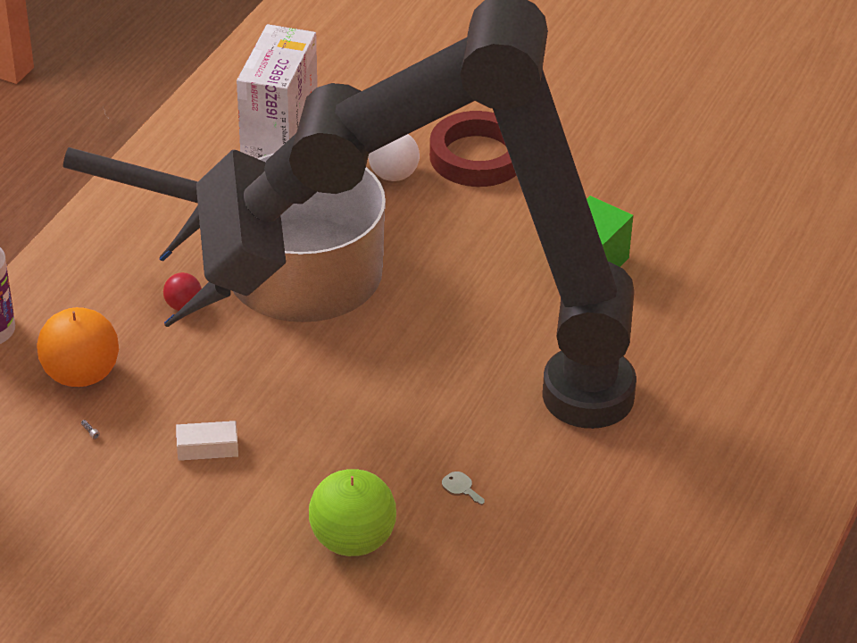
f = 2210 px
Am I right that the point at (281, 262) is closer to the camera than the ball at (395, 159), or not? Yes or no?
Yes.

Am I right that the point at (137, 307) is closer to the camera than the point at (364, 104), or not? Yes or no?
No.

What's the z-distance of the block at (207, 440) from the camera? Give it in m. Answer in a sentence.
The block at (207, 440) sits about 2.12m away.

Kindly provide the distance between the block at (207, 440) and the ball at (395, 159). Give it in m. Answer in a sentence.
I'd say 0.45m.

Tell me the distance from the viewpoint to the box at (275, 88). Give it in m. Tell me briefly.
2.32m or so.

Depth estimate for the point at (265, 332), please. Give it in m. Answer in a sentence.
I'd estimate 2.26m.

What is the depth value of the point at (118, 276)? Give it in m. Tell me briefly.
Depth: 2.33m.

